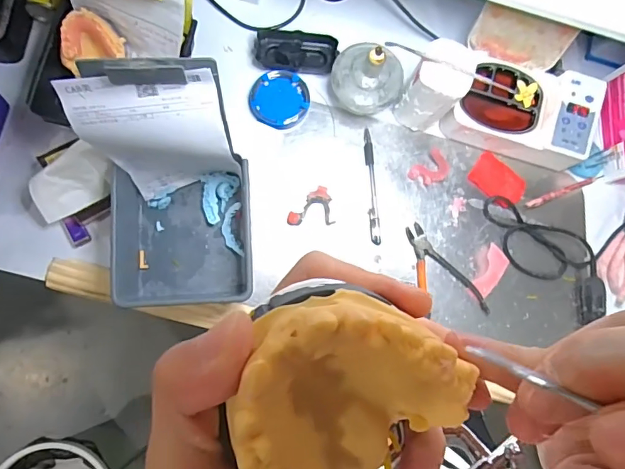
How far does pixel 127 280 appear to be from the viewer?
21.65 inches

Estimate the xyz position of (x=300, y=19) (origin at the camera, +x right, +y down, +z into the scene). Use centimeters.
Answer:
(-1.6, -30.2, 64.5)

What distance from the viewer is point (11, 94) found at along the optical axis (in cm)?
59.0

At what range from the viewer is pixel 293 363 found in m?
0.12

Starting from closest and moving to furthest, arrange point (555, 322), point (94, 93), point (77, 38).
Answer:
point (94, 93) < point (77, 38) < point (555, 322)

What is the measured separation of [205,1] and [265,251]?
35.2 centimetres

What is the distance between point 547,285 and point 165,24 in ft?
1.93

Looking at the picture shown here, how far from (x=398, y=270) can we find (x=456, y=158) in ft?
0.59

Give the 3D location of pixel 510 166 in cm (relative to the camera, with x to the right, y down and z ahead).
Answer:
(27.6, -9.4, 64.0)

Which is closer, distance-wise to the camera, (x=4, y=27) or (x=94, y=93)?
(x=94, y=93)

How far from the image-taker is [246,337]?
12.2cm

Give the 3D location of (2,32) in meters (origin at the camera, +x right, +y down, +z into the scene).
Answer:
(-0.367, -0.239, 0.542)

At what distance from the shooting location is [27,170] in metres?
0.59

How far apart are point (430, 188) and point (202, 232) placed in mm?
311

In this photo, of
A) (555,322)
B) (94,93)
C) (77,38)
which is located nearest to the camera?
(94,93)

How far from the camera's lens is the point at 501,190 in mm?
638

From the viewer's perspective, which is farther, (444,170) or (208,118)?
(444,170)

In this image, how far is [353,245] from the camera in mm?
611

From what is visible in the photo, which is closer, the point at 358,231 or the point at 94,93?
the point at 94,93

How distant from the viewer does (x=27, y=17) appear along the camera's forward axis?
1.960ft

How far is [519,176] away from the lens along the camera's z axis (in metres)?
0.64

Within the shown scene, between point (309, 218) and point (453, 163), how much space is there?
0.714ft

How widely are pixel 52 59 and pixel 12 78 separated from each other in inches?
3.75
